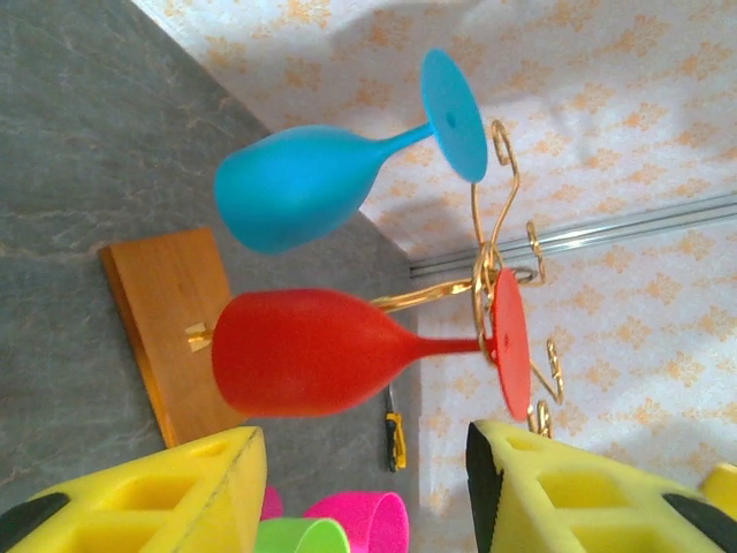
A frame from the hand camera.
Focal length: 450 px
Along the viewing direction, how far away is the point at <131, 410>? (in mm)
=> 402
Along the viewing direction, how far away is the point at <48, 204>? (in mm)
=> 371
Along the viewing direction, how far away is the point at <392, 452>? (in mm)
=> 776
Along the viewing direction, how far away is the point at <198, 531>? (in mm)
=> 60
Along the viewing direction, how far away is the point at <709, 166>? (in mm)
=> 707
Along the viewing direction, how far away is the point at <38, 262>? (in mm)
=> 358
